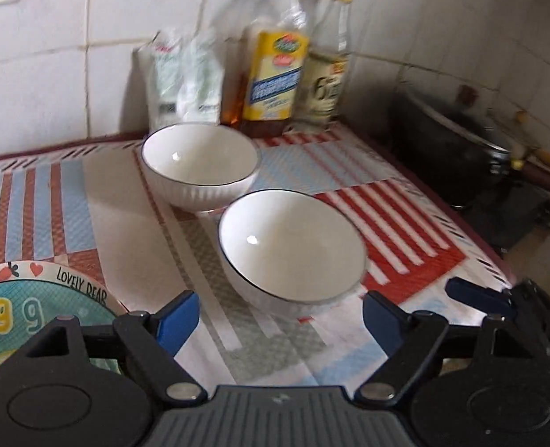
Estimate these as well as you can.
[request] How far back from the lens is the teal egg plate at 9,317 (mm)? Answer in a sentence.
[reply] From the viewpoint of this photo, the teal egg plate at 9,317 is 173 mm away.
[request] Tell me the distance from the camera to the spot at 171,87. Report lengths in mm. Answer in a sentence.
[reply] From where the picture was taken, the spot at 171,87 is about 380 mm away.
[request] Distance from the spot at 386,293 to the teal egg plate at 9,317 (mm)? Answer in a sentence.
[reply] From the teal egg plate at 9,317 to the spot at 386,293 it is 329 mm.
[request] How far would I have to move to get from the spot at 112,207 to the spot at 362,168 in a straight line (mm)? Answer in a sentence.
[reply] The spot at 362,168 lies at a distance from the spot at 112,207 of about 349 mm.
